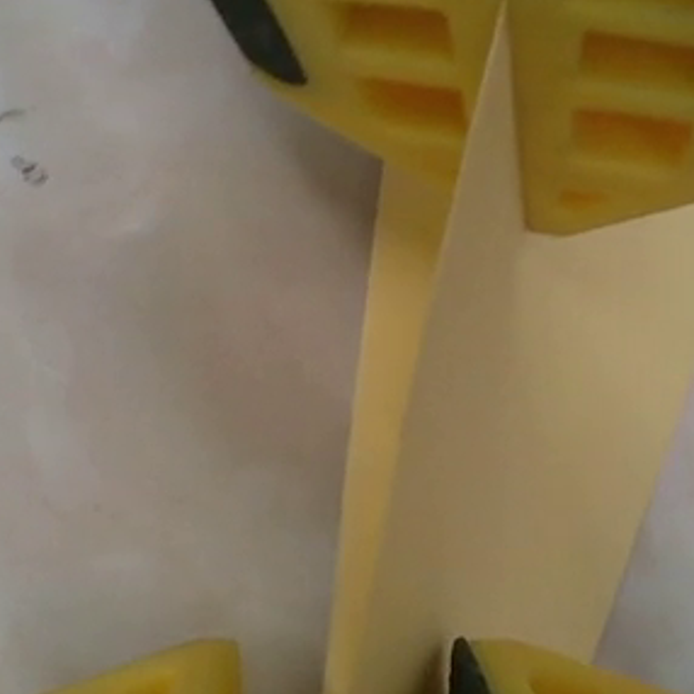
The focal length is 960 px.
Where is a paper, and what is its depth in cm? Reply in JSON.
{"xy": [525, 556], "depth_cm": 12.3}
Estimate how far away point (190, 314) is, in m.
0.136
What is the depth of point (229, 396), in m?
0.133
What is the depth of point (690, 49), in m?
0.071
